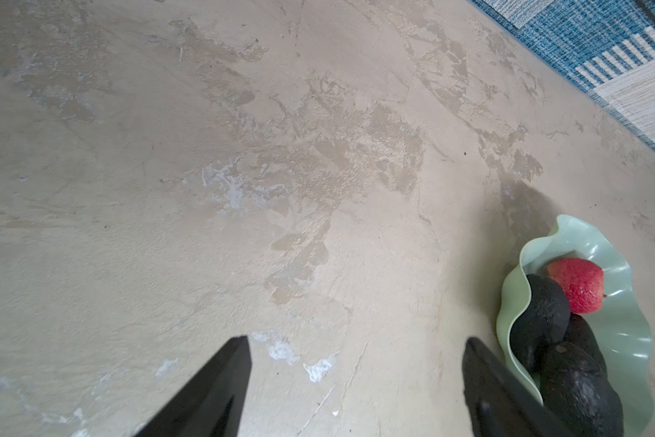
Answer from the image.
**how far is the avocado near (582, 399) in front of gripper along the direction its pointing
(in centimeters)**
7.5 centimeters from the fingertips.

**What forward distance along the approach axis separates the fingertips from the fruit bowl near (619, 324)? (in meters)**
0.174 meters forward.

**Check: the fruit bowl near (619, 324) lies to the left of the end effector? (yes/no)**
no

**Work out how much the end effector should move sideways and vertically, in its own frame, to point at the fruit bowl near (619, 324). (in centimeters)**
It's 31.9 centimeters right and 19.9 centimeters down in the gripper's frame.

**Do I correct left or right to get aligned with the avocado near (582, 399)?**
I'd say right.

